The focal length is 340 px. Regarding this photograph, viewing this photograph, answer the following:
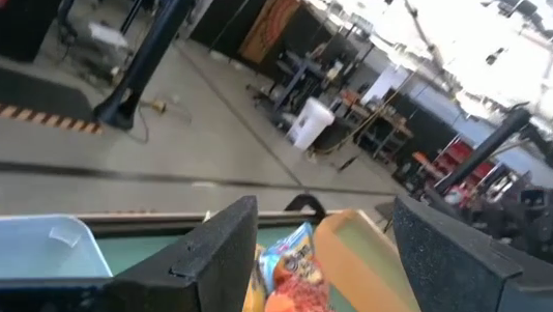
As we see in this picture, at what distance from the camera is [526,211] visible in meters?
0.464

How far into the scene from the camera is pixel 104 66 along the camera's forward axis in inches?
107.55

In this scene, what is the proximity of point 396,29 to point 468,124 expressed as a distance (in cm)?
163.7

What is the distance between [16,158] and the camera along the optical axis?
4.998 feet

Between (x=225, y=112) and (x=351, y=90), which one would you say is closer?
(x=225, y=112)

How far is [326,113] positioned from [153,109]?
1860 mm

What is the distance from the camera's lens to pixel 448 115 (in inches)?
176.66

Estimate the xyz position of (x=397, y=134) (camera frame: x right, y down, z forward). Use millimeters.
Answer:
(1757, -316, 4773)

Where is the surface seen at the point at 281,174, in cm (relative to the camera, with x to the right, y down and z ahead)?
(4.9, 17.2, 312.0)

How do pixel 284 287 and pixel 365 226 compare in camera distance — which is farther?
pixel 365 226

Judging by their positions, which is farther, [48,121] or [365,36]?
[365,36]

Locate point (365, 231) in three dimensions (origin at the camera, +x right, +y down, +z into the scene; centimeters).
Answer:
(19.7, 16.7, 73.3)

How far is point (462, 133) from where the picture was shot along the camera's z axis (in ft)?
14.689

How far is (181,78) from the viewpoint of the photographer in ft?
11.768

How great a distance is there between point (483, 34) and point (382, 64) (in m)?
1.252

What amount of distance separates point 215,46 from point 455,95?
331.4cm

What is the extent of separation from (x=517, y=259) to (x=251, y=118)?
3.837 meters

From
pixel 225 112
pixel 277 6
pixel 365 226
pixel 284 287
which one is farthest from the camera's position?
pixel 277 6

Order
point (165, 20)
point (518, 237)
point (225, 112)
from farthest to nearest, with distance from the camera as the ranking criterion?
point (225, 112), point (165, 20), point (518, 237)

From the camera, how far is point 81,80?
237.2 cm

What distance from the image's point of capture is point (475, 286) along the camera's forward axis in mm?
64

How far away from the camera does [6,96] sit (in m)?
1.800

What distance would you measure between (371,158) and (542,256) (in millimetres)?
4757
